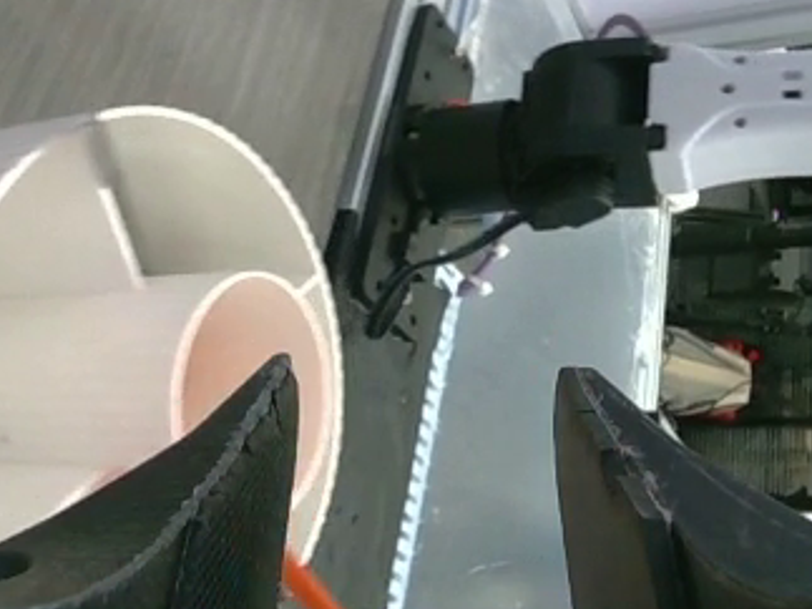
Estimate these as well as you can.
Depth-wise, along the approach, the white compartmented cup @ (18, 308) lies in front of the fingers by 0.06 m.
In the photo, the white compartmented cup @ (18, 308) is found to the left of the gripper.
